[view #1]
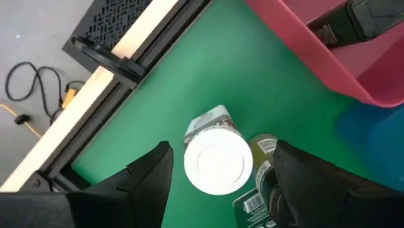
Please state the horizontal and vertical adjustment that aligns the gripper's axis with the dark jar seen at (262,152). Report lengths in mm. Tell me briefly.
Move the gripper 45 mm right and 42 mm down.

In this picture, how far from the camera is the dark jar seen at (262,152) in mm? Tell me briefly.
Depth: 193 mm.

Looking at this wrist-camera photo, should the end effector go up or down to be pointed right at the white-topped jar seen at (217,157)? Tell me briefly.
Needs to go down.

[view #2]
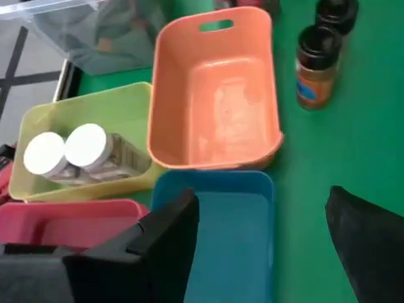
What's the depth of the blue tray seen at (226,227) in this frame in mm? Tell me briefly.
Approximately 333 mm.

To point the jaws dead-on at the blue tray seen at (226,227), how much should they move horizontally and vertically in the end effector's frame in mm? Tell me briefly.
24 mm left and 142 mm down in the gripper frame.

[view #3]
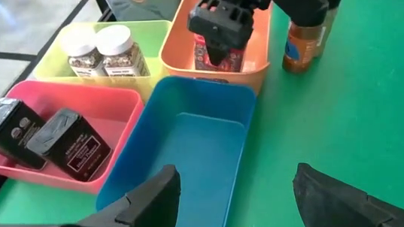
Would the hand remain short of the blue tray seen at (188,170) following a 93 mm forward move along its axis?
yes

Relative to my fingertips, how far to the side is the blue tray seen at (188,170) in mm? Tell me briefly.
43 mm left, approximately.

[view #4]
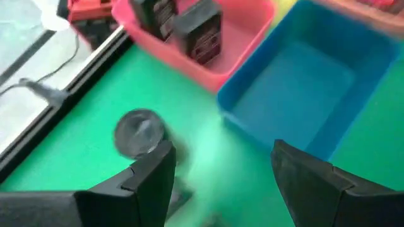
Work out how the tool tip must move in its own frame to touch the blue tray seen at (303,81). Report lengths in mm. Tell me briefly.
Should be 132 mm right, 0 mm up and 196 mm forward.

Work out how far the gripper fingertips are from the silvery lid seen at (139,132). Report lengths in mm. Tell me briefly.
My estimate: 92 mm.

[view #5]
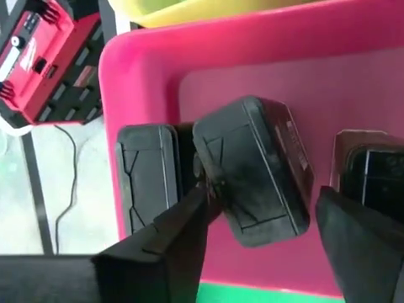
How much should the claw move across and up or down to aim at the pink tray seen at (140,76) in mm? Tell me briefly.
It needs 65 mm left and 44 mm up.

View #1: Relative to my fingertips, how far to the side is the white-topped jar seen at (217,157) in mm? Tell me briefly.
Roughly 1 mm left for the white-topped jar seen at (217,157).

